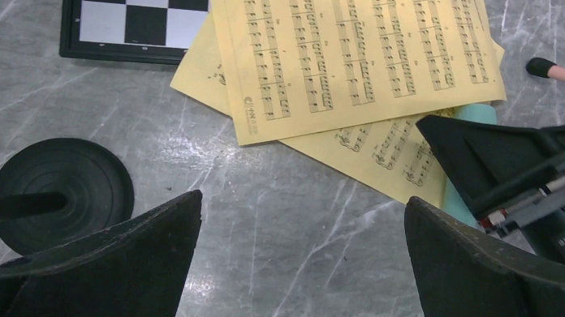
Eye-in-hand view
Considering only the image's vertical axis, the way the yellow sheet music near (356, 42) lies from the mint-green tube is up.
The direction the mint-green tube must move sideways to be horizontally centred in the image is left.
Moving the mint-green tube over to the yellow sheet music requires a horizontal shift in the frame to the left.
